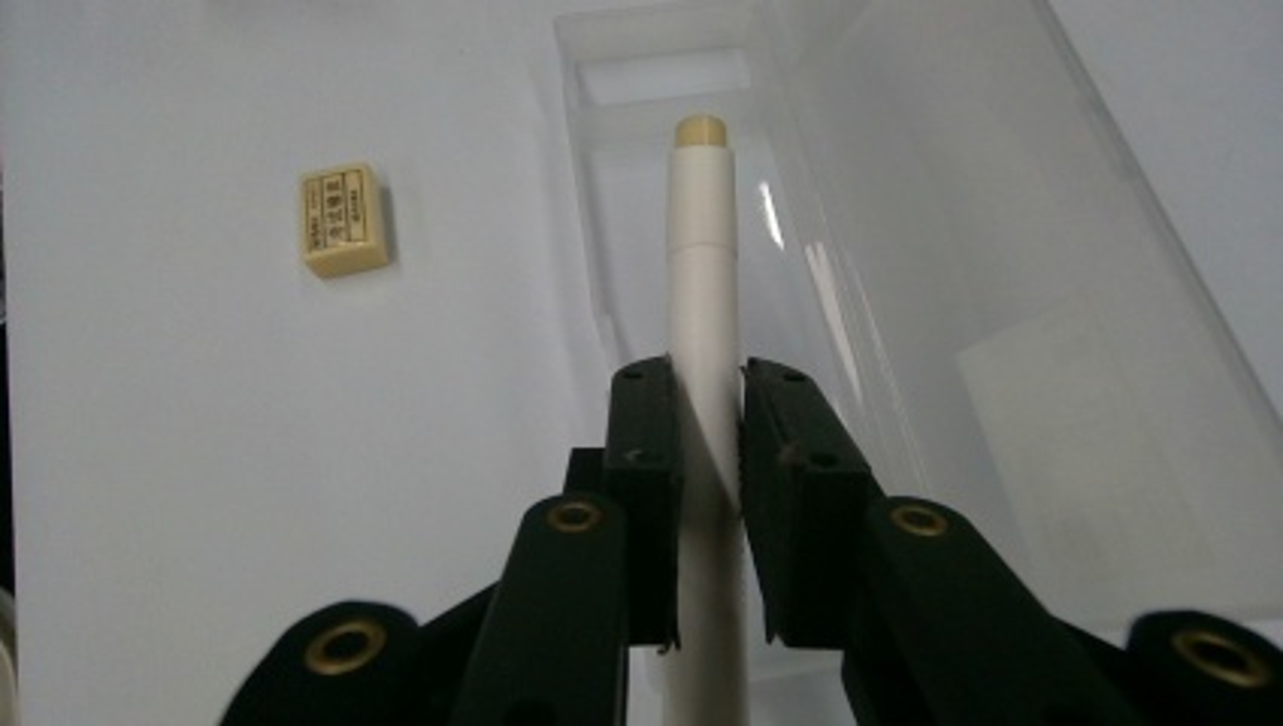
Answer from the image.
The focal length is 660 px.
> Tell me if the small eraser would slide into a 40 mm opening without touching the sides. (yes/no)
yes
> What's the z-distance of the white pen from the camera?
91 mm
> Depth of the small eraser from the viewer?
201 mm
